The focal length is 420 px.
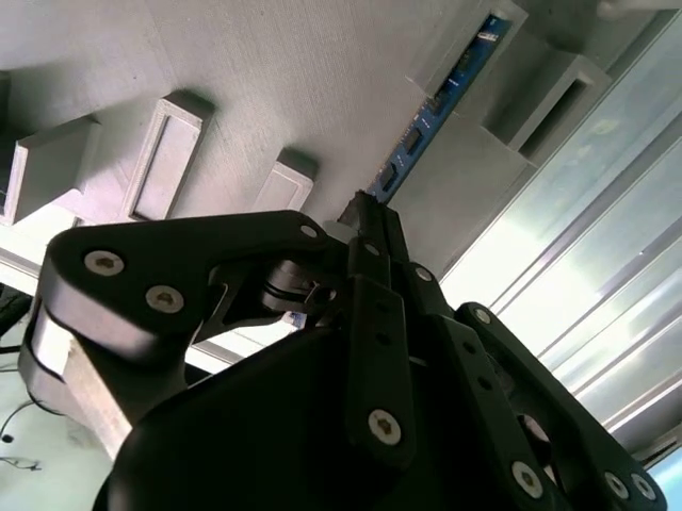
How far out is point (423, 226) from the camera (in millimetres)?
189

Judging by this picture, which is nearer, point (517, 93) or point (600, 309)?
point (517, 93)

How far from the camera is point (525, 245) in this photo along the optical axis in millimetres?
198

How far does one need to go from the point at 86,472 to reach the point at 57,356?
1.835 meters

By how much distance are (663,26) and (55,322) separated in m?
0.208

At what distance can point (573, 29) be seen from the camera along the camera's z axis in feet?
0.490

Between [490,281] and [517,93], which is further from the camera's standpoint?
[490,281]

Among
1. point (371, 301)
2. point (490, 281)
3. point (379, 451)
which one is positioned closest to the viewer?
point (379, 451)

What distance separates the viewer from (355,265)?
11.2 cm

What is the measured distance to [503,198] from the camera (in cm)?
18.6

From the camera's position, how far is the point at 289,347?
0.272ft

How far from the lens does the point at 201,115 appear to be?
0.521ft

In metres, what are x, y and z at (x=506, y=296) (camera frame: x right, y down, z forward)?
(0.085, 0.023, 0.213)

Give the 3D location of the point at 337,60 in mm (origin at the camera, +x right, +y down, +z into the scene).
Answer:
(-1, -71, 155)

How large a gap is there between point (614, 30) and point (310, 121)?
0.115 m

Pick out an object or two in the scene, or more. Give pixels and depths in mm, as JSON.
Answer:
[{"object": "holder", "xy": [183, 135], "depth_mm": 160}, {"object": "ram", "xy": [436, 105], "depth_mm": 143}]

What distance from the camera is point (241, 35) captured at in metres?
0.151
